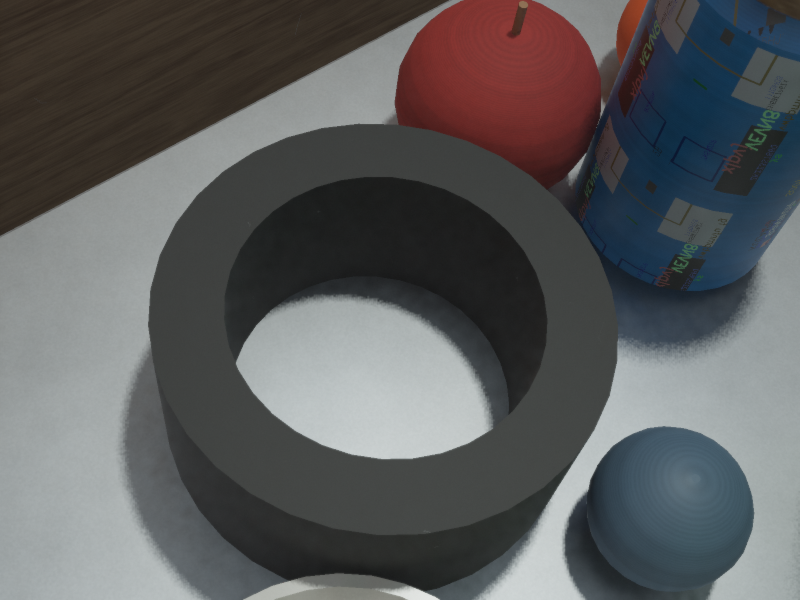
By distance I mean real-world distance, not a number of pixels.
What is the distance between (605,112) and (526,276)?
6.2 centimetres

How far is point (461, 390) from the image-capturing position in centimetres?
30.2

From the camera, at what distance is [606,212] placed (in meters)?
0.31

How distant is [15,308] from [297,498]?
0.12 metres

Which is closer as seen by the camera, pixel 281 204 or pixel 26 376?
pixel 281 204

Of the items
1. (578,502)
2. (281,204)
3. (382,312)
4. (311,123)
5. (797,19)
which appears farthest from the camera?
(311,123)

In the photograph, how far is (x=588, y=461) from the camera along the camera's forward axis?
295mm

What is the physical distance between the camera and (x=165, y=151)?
13.09 inches

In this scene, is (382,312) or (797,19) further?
(382,312)

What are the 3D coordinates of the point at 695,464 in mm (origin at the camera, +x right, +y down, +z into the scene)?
(68, 38, 254)

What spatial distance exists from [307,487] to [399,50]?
0.590ft

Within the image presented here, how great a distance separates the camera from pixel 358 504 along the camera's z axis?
23.2 cm

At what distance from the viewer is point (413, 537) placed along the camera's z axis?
232 mm

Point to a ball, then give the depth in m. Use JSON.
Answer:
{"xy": [670, 509], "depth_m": 0.250}

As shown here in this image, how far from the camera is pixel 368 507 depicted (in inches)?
9.13

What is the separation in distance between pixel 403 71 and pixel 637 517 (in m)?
0.14

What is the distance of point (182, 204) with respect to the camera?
1.061 feet

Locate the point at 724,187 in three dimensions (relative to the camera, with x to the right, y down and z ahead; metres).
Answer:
(0.082, -0.028, 0.277)
